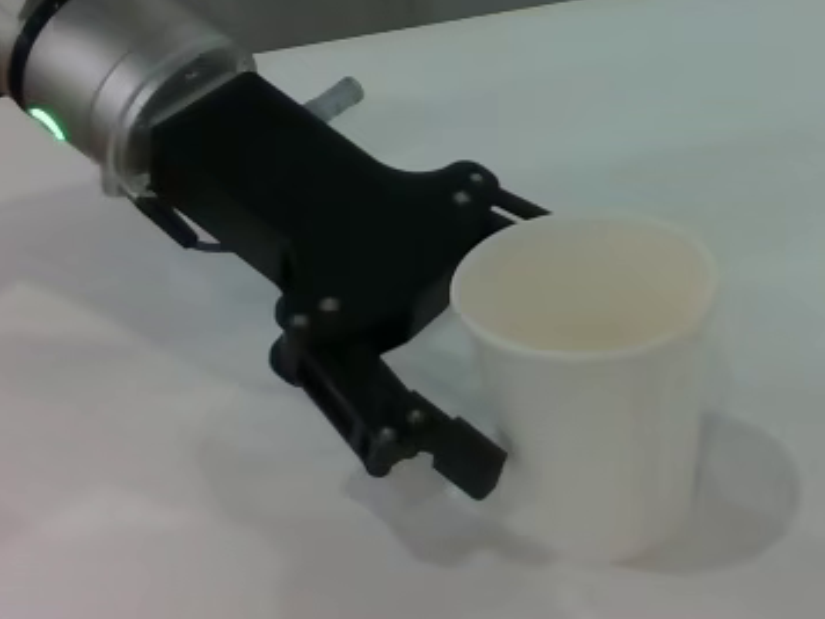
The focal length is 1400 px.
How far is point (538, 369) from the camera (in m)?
0.360
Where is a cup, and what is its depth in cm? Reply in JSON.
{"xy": [587, 311], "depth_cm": 39.9}
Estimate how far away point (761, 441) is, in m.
0.440
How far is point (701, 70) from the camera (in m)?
0.671
